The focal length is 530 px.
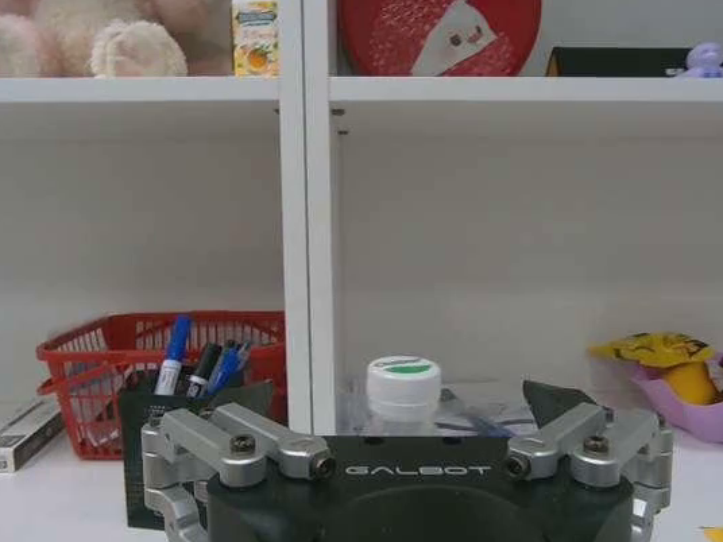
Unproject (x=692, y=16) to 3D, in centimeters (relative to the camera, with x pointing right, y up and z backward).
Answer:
(39.9, 30.6, -62.0)

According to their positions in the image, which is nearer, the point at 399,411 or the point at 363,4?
the point at 399,411

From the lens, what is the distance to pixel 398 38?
55.2cm

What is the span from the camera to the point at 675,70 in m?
0.545

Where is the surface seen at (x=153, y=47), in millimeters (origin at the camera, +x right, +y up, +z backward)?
(-172, 184, -437)

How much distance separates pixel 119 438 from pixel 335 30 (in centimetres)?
44.1

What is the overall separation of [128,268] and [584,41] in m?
0.619

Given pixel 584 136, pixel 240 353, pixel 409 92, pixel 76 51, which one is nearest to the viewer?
pixel 409 92

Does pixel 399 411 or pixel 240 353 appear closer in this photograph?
pixel 399 411

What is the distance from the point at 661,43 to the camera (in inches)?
24.59

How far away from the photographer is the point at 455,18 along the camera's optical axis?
55.0 centimetres

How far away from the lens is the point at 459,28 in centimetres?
55.1

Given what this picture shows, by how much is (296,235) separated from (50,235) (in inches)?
15.83

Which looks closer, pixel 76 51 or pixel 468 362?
pixel 76 51

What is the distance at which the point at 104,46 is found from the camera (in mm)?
437

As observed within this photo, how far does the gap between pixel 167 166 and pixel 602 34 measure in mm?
546

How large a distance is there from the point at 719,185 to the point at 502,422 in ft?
1.385

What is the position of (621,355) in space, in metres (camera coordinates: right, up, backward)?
(0.302, -0.098, -0.605)

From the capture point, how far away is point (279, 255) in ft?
2.154

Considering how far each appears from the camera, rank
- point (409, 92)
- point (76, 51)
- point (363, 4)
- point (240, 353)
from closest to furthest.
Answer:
point (409, 92), point (240, 353), point (76, 51), point (363, 4)

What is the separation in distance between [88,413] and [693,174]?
0.736 metres

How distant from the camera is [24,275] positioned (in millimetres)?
657

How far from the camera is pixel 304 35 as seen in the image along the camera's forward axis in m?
0.401
